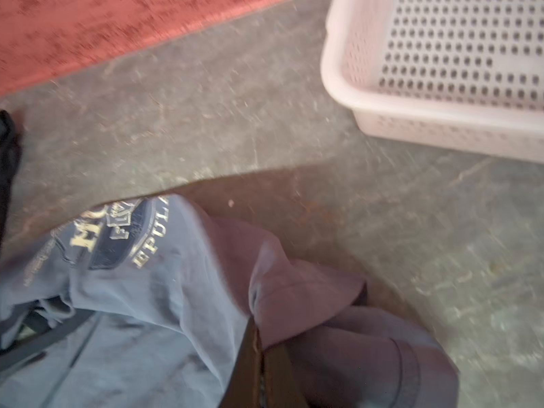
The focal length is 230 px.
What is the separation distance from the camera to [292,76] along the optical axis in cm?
30.1

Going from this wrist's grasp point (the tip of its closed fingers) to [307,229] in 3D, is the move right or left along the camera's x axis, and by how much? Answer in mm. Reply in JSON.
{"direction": "right", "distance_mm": 45}

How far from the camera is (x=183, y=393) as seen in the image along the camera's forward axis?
0.23 meters

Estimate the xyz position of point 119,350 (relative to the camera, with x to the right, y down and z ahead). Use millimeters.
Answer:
(-173, 155, 251)

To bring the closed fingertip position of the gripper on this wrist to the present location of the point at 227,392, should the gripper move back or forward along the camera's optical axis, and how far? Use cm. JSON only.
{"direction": "back", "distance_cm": 3.5}

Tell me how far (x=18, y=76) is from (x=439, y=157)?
75.6 cm

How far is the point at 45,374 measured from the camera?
0.26 m

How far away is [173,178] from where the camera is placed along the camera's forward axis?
306 mm

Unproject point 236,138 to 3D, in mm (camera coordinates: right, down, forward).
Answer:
(-48, -82, 299)

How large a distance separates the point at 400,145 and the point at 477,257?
0.12 m

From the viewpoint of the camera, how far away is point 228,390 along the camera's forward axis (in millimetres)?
61

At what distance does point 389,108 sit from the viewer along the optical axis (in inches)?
6.11

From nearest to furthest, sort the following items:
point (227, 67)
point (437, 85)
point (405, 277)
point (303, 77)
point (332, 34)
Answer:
point (332, 34) → point (405, 277) → point (437, 85) → point (303, 77) → point (227, 67)

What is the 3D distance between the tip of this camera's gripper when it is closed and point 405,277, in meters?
0.18

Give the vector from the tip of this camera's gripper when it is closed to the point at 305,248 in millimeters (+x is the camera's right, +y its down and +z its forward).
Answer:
(42, -4, 154)

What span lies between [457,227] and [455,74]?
154 mm

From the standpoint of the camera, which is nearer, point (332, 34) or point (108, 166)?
point (332, 34)

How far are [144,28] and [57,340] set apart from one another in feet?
1.50

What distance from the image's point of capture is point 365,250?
0.24 meters

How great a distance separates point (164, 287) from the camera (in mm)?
237

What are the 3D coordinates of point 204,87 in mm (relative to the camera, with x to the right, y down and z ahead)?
(-100, -161, 329)

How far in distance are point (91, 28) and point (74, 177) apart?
0.800 feet

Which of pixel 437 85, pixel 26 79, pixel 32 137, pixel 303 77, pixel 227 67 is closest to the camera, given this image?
pixel 437 85

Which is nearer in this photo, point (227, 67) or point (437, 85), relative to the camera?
point (437, 85)

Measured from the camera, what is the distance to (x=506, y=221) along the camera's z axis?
0.22 metres

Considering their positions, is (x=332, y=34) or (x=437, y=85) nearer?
(x=332, y=34)

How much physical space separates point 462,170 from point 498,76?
10.2 centimetres
